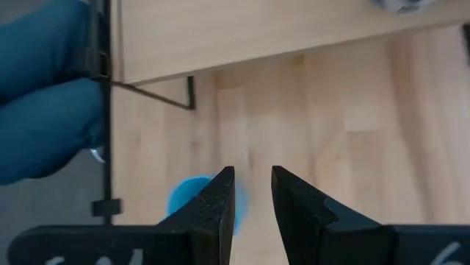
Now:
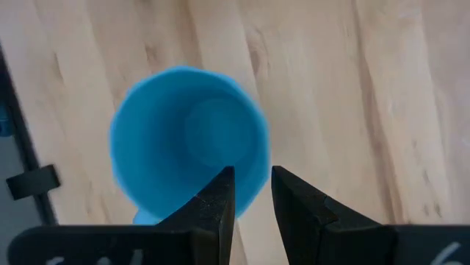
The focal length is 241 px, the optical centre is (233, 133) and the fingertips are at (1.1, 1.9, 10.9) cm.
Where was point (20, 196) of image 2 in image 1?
[96, 214]
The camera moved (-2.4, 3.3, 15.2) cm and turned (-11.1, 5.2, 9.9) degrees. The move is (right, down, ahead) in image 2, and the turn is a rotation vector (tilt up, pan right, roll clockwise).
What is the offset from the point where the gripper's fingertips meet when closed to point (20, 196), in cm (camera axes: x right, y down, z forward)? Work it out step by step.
Match in image 1: (96, 214)
Lens distortion: small
Corrected for the turn = (96, 214) rotated by (11.1, -5.2, -9.9) degrees = (86, 191)
Parallax in x = 86 - 20 = 66 px
Pixels from centre = 86 - 233 = -147 px
Depth = (focal length * move right - pixels from centre * move ahead) / parallax = (241 * (-2.4) - (-147) * 15.2) / 66 = (-578.4 - (-2234.4)) / 66 = 1656 / 66 = 25.1 cm
Right of the camera ~ -22.6 cm
Down from the camera ~ 6.6 cm
From the fingertips = (right, down, depth) - fingertips = (-22.6, 6.6, 25.1) - (1.1, 1.9, 10.9) = (-23.7, 4.7, 14.2) cm
Would closing now pinch that exact spot? no
